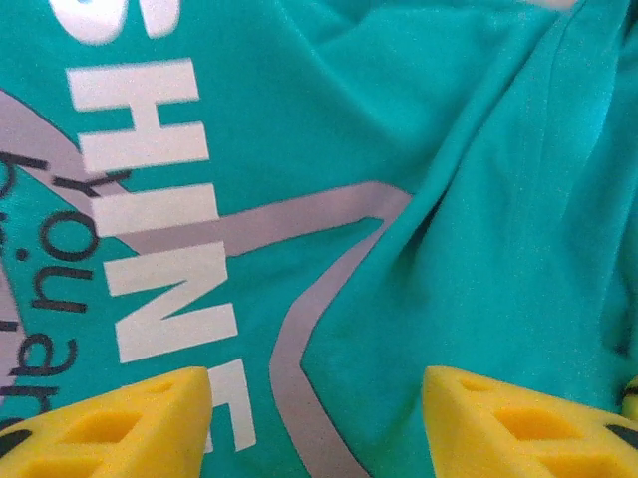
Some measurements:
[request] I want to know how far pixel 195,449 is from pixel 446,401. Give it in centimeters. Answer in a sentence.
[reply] The real-world distance between pixel 195,449 and pixel 446,401 is approximately 5.4 centimeters.
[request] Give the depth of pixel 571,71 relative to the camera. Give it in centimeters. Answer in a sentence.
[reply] In camera coordinates, pixel 571,71 has a depth of 17.2 centimeters.
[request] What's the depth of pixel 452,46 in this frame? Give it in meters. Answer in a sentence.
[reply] Seen from the camera, pixel 452,46 lies at a depth of 0.151 meters.
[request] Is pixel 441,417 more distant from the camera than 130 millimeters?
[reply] no
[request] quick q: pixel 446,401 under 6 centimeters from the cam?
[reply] no
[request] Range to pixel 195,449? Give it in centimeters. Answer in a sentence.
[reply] The depth of pixel 195,449 is 8.3 centimeters.
